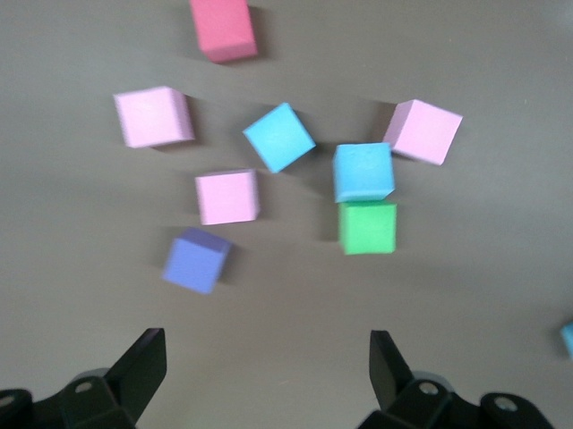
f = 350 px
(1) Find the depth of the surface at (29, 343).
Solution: ~0.536 m
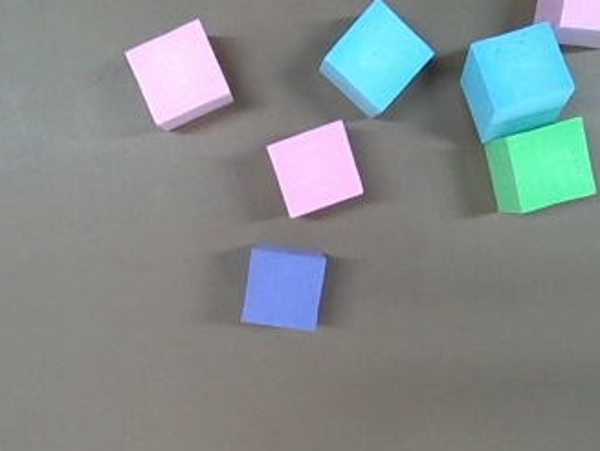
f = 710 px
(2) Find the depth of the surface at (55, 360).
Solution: ~0.631 m
